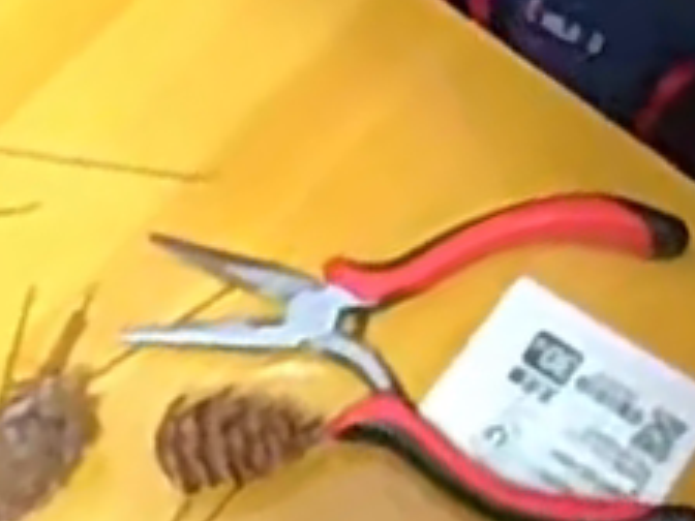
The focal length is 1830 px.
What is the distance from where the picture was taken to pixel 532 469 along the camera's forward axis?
0.426m

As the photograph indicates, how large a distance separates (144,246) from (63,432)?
5.6cm

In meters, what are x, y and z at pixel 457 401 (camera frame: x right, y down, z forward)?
(0.026, 0.034, 0.437)

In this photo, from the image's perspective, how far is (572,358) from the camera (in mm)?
435

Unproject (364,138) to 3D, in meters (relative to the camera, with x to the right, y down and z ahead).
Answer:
(0.004, -0.031, 0.460)

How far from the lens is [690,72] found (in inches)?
31.51

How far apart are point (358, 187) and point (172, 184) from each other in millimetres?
46

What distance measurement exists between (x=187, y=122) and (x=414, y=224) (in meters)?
0.065

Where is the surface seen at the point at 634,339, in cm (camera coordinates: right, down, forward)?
(6.9, 1.9, 43.5)

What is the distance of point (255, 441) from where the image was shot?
1.357ft

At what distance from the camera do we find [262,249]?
450 millimetres

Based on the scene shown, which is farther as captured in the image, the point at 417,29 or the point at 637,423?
the point at 417,29

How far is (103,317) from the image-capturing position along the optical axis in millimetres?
450

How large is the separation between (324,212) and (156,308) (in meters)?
0.047

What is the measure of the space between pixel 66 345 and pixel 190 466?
0.054 meters

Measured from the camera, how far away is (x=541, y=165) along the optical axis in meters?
0.450

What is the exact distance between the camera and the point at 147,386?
0.445 metres

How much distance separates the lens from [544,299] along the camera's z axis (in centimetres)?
44.1
